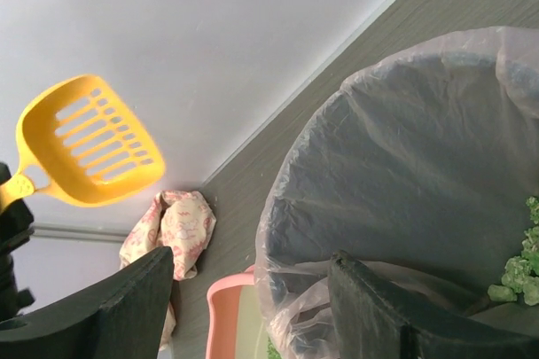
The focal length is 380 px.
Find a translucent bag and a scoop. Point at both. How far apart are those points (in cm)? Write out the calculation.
Translucent bag: at (486, 121), depth ≈ 25.2 cm
Scoop: at (82, 136), depth ≈ 32.6 cm
Offset in the image plane ≈ 30.1 cm
Depth offset = 32.6 − 25.2 = 7.4 cm
Distance = √(offset in the image plane² + depth offset²) = √(30.1² + 7.4²) = 31.0 cm
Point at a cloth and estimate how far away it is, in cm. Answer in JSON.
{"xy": [175, 225], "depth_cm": 83.2}
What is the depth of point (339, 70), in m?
0.62
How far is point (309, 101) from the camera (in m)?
0.67
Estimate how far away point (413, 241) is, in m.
0.33
